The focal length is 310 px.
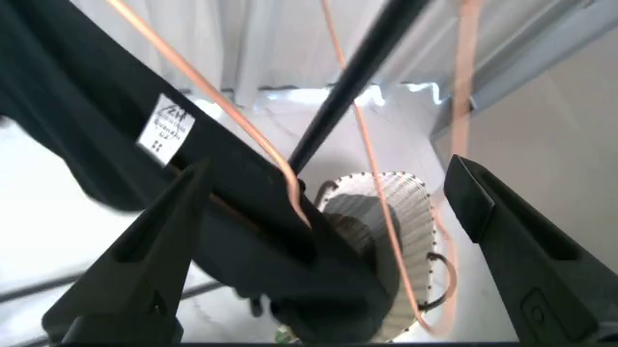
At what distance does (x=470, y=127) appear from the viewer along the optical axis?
52.31 inches

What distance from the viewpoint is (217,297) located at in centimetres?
100.1

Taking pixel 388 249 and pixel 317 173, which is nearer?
pixel 388 249

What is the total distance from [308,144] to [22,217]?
3.417 ft

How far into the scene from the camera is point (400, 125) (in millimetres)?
1482

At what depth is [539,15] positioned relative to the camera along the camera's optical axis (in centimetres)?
112.4

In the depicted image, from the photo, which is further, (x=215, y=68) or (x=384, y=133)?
(x=384, y=133)

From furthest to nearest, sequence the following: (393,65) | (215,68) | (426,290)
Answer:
(393,65) > (215,68) > (426,290)

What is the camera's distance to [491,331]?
1.24m

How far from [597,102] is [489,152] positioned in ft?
1.25

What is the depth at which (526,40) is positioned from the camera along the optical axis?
1222 millimetres

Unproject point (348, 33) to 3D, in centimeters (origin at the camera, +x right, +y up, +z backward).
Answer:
(14.7, 49.2, -109.0)

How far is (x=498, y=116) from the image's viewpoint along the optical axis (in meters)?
1.23

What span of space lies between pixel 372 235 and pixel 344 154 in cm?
40.3

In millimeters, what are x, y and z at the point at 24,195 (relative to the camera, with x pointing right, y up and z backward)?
(-859, -65, -945)

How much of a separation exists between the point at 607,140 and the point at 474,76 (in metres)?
0.64

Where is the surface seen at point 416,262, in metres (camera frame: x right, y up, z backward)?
(0.286, -0.231, -0.808)

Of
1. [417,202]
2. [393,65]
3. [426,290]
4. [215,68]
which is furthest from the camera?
[393,65]

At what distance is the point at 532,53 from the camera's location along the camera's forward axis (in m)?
1.23

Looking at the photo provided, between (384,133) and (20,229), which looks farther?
(384,133)

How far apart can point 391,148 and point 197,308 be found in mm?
1008

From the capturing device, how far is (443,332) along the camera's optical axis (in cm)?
117.8

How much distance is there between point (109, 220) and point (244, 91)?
63.2 centimetres
